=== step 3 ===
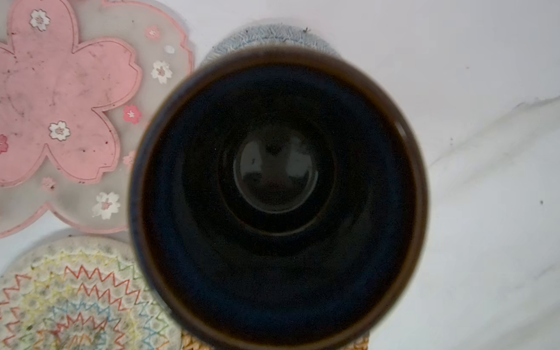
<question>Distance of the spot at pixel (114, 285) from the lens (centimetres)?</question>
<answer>15.8</answer>
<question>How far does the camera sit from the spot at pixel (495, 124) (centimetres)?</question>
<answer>18.4</answer>
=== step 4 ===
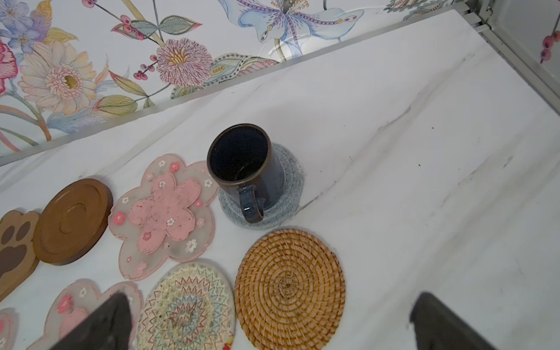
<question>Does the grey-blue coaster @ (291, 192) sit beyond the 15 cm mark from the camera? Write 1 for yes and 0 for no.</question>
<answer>1</answer>
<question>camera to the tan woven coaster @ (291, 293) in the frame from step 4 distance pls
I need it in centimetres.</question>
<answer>28.3</answer>
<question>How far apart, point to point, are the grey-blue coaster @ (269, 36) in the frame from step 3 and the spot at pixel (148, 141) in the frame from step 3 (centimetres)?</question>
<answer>11.8</answer>
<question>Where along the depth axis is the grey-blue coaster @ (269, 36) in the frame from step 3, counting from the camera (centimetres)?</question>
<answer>15.3</answer>
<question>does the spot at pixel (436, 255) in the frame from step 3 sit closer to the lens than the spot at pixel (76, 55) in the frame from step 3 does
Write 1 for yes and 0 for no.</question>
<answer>0</answer>
